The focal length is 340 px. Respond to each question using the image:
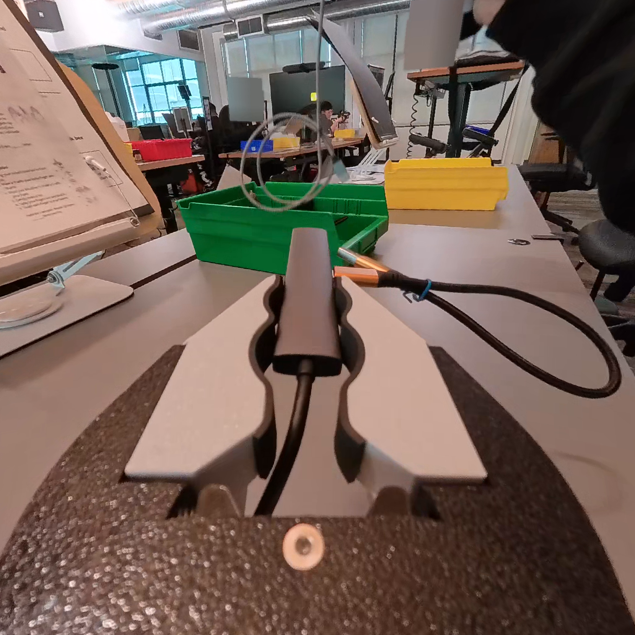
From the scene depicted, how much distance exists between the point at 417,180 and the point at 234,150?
11.230ft

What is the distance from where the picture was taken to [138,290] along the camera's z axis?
0.486 metres

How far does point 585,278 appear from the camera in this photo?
84.77 inches

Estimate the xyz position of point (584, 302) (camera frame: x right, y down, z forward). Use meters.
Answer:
(0.315, -0.018, 0.413)

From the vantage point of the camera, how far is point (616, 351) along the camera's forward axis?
325 mm

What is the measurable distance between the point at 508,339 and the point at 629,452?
0.450 ft

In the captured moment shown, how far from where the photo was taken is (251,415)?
0.245 feet

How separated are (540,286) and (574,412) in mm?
241

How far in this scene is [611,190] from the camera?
33.0 centimetres

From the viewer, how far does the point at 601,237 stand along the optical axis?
4.191 ft

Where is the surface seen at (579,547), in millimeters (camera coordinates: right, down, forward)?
(41, 37, 56)

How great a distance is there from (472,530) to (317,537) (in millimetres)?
26

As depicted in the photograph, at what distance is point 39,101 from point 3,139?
0.077 m

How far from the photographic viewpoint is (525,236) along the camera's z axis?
0.631 meters

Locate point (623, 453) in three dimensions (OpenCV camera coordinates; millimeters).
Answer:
(200, 89, 231)

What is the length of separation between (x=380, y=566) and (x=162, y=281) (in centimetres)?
53.4

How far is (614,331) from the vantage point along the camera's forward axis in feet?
4.528

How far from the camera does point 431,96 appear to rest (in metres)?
2.944
